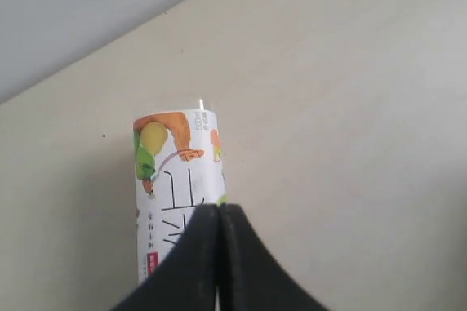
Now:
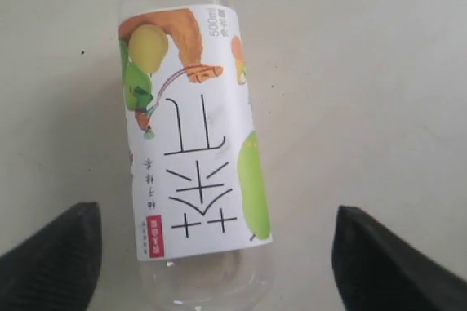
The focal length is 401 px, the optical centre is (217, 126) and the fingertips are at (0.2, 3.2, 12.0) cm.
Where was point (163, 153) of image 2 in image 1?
[161, 209]
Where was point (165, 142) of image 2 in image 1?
[162, 201]
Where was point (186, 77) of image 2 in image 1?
[179, 157]
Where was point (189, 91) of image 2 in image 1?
[180, 166]
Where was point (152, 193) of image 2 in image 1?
[151, 236]
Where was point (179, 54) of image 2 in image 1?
[174, 141]
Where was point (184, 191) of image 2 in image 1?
[174, 235]
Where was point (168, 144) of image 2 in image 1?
[164, 203]
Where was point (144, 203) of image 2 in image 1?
[145, 244]
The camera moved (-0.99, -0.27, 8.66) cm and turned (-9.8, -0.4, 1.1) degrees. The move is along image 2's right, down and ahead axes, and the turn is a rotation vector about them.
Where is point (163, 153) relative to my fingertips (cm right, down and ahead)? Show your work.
Same point in image 1: (161, 209)
Lens distortion: small
Without the rotation = (161, 209) rotated by (9.8, 0.4, -1.1) degrees = (166, 140)
Disparity in y = 140 - 153 = -13 px
Pixels from centre = 140 - 126 = 14 px
Depth = (focal length * move down - pixels from centre * move ahead) / disparity = (401 * (-0.27) - 14 * 8.66) / (-13) = (-108.27 - 121.24) / (-13) = -229.51 / (-13) = 17.7 cm
Right of the camera = (x - centre x) * depth / focal length = (163 - 217) * 17.7 / 401 = -2.4 cm
Down from the camera = (y - centre y) * depth / focal length = (153 - 126) * 17.7 / 401 = 1.2 cm
From the fingertips = (right, down, depth) - fingertips = (-2.4, 1.2, 17.7) - (0.2, 3.2, 12.0) = (-2.6, -2.0, 5.7) cm
Between the fingers? no
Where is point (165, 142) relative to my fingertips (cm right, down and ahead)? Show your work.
Same point in image 1: (162, 201)
Lens distortion: small
Without the rotation = (162, 201) rotated by (9.8, 0.4, -1.1) degrees = (167, 133)
Disparity in y = 133 - 142 = -9 px, too small to triangulate
Estimated depth ~ 17.3 cm
Right of the camera = (x - centre x) * depth / focal length = (165 - 217) * 17.3 / 401 = -2.2 cm
Down from the camera = (y - centre y) * depth / focal length = (142 - 126) * 17.3 / 401 = 0.7 cm
From the fingertips = (right, down, depth) - fingertips = (-2.2, 0.7, 17.3) - (0.2, 3.2, 12.0) = (-2.4, -2.5, 5.3) cm
Between the fingers? no
